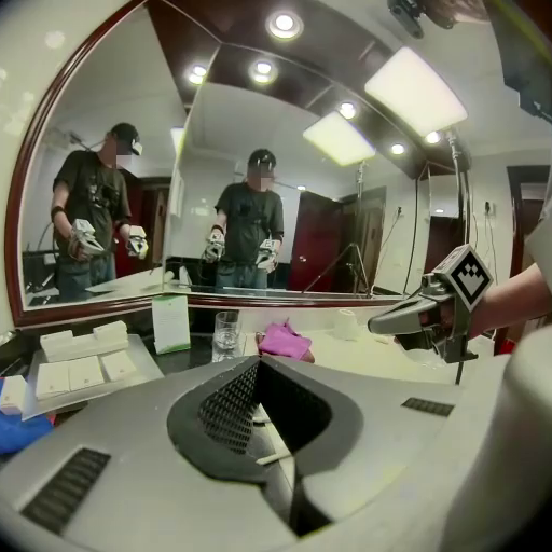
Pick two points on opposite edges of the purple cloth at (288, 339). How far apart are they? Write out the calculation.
True size ≈ 14.5 cm
Edges: (265, 335), (311, 344)
Apparent size = sqrt((311 - 265)^2 + (344 - 335)^2) = 47 px
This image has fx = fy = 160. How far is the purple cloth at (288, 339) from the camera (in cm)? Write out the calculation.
Depth = focal length * true size / apparent size = 160 * 14.5 / 47 = 49.4 cm
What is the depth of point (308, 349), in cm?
45.5
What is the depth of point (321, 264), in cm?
209.1
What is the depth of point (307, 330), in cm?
59.9
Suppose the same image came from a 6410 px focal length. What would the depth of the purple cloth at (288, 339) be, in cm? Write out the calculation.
Depth = focal length * true size / apparent size = 6410 * 14.5 / 47 = 1977.6 cm
